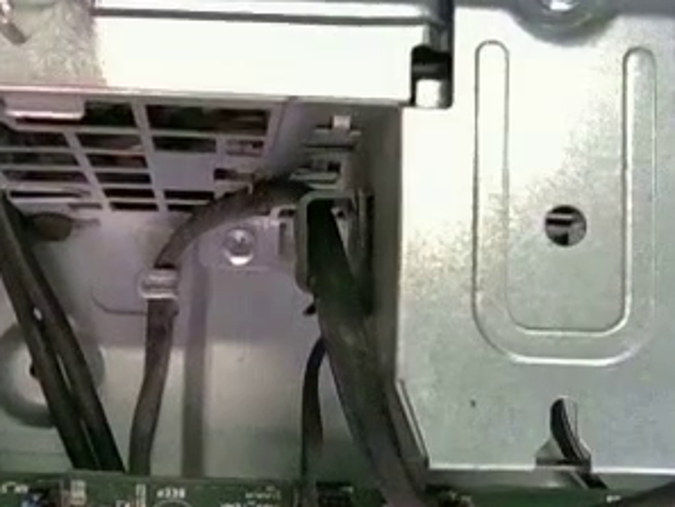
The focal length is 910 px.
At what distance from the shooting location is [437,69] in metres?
0.143

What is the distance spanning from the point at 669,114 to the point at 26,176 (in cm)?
11.9

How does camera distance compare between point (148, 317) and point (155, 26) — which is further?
point (148, 317)

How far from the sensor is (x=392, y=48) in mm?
140

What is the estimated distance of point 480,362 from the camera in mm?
131

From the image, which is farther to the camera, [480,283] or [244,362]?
[244,362]

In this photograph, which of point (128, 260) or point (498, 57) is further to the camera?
point (128, 260)

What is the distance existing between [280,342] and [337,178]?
0.065 m

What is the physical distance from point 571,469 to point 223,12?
3.28 inches

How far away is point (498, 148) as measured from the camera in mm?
137

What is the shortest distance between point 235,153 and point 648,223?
7.1 centimetres

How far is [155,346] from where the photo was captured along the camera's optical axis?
0.218 m

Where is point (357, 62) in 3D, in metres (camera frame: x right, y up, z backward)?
(0.003, 0.028, -0.139)

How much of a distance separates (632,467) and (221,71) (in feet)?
0.272

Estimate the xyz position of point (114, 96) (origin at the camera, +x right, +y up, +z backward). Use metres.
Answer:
(-0.033, 0.023, -0.135)

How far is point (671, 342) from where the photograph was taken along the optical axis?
0.444 feet

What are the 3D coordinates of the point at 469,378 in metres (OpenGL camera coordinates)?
(0.019, -0.018, -0.131)

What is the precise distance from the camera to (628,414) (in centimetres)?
13.3

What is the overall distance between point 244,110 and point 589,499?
0.130 metres

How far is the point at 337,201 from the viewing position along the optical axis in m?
0.157

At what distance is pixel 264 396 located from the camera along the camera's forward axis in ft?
0.720
